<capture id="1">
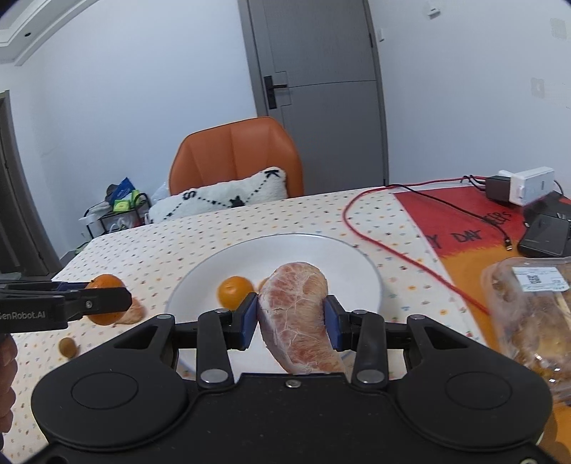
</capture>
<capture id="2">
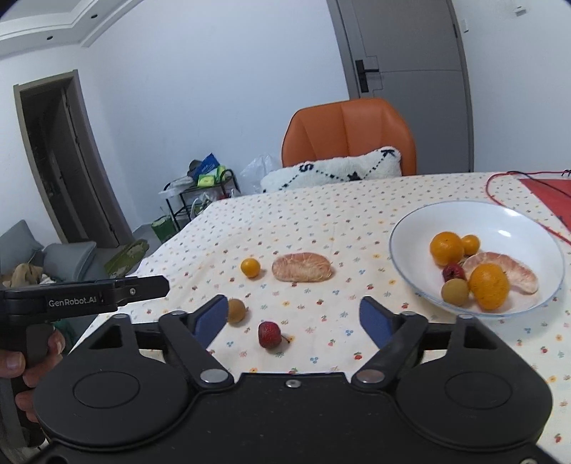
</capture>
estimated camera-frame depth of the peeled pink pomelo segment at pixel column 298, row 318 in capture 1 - 0.11 meters
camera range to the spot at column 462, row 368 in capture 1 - 0.05 meters
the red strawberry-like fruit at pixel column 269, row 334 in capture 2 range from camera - 0.22 meters
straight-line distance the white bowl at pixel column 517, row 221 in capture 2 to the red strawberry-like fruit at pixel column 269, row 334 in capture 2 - 0.32 meters
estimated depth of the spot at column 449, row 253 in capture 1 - 0.30 meters
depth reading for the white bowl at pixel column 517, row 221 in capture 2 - 0.25 meters
